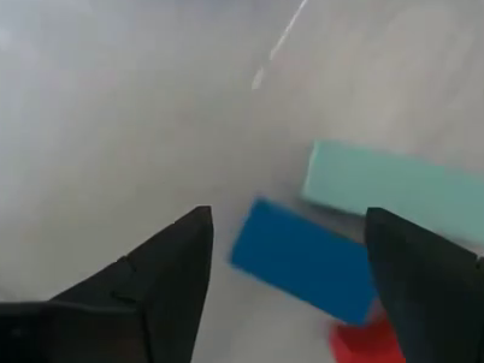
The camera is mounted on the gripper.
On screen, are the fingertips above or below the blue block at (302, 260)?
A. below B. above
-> B
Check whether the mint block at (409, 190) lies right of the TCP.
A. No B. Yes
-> B
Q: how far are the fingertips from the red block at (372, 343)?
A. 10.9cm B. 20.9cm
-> A
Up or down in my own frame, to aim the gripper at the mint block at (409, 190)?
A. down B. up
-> A
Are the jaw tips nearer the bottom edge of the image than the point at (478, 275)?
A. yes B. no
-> B
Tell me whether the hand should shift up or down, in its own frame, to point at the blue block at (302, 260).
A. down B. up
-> A
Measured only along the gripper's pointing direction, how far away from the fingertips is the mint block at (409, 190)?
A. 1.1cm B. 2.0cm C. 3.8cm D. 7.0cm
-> D
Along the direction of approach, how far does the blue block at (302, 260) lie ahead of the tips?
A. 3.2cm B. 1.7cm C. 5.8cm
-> C
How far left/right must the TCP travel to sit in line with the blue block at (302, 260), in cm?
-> right 1.2cm
